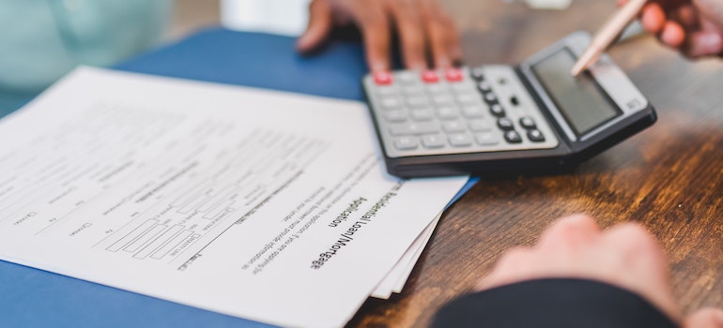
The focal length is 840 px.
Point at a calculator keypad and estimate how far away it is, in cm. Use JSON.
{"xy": [456, 112], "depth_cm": 50.1}
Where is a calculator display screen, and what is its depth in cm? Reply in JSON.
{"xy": [575, 93], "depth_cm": 50.1}
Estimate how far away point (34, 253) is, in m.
0.405
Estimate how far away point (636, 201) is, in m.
0.454
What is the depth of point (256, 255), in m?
0.402
